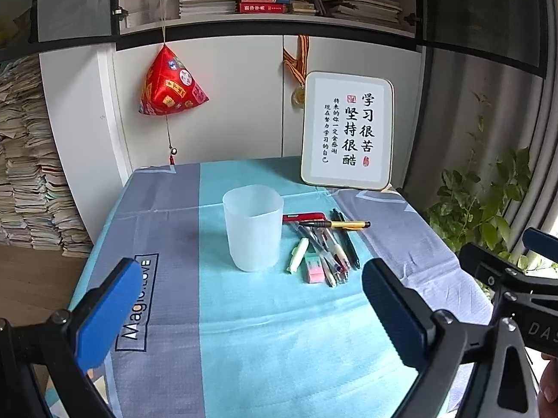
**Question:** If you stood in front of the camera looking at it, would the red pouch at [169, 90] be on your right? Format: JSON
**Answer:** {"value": "yes"}

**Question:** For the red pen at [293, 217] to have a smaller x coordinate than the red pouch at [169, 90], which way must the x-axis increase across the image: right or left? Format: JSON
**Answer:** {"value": "left"}

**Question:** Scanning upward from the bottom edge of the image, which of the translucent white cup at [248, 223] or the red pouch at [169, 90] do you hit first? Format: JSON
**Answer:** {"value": "the translucent white cup"}

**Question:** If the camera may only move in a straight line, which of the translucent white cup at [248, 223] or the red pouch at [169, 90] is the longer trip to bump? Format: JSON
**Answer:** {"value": "the red pouch"}

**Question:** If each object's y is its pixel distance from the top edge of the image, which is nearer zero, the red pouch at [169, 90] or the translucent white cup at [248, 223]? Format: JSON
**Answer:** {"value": "the red pouch"}

